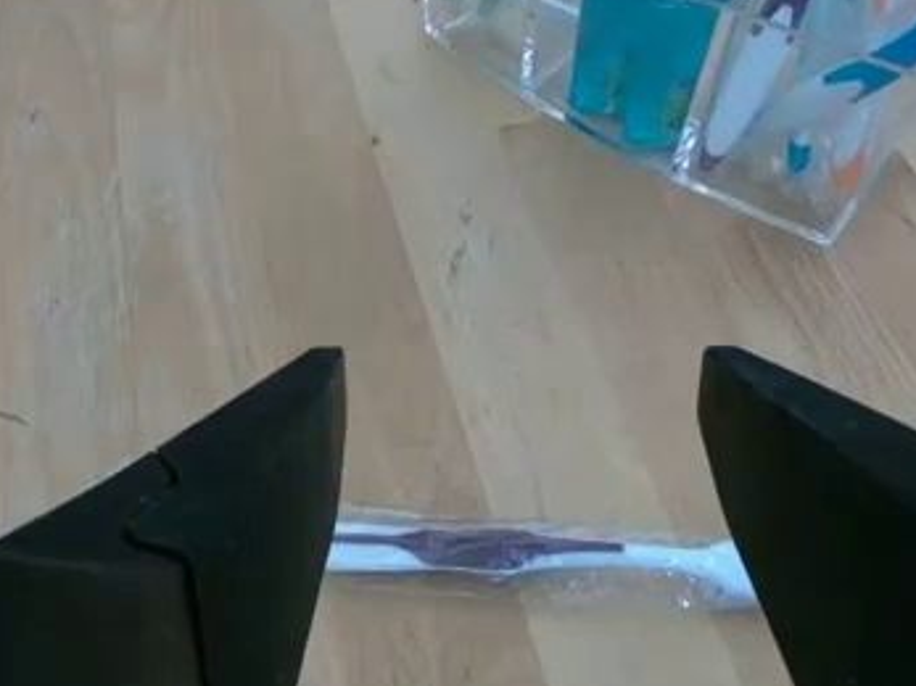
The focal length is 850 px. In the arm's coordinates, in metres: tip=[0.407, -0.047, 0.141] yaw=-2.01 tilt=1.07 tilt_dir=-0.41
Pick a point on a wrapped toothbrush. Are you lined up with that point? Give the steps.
Wrapped toothbrush: pixel (513, 544)
Where the gripper would land if lowered straight down: (502, 659)
Error right in the picture: about 0.003 m
Error up in the picture: about 0.024 m
Picture right, in the arm's axes = (cos(yaw), sin(yaw)) = (cos(-2.01), sin(-2.01)) = (-0.425, -0.905)
Picture up, in the arm's axes = (-sin(yaw), cos(yaw)) = (0.905, -0.425)
Move = error right * picture right + error up * picture up = 0.003 * (-0.425, -0.905) + 0.024 * (0.905, -0.425) = (0.020, -0.013) m
Target = tip + move = (0.407, -0.047) + (0.020, -0.013) = (0.427, -0.060) m
Distance to move = sqrt(0.020^2 + (-0.013)^2) = 0.024 m
Lined up (within 0.02 m)? 0.024 >= 0.02, so no
